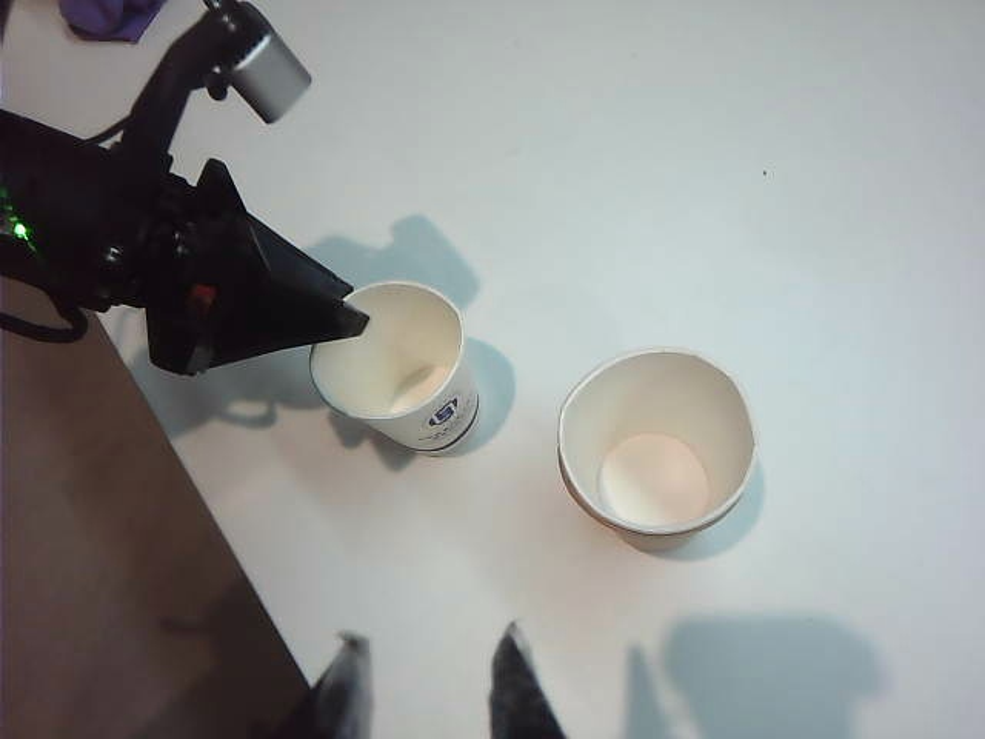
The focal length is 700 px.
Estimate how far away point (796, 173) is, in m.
0.420
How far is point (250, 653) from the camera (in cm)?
111.6
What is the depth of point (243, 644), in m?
1.123
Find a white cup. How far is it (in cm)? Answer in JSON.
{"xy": [397, 377], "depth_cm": 40.0}
